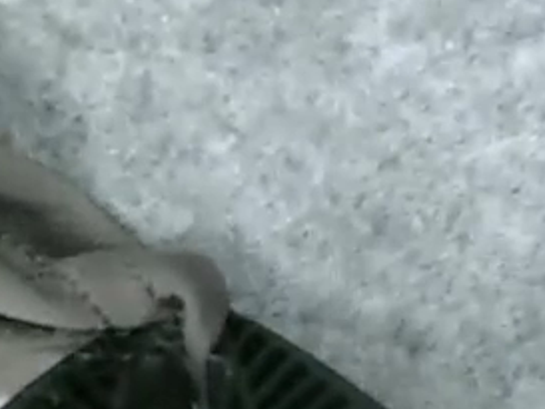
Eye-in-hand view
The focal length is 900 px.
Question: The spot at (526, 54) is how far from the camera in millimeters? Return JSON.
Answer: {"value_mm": 109}

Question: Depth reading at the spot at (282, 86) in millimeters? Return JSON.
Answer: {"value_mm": 110}

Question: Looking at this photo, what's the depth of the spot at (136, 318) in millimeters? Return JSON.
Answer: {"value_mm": 119}

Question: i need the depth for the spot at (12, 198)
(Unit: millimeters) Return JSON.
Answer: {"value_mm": 113}

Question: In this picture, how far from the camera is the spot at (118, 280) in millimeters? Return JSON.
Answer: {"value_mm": 117}

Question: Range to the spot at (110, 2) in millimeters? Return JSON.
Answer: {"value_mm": 106}

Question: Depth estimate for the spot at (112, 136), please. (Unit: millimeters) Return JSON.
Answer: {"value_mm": 112}

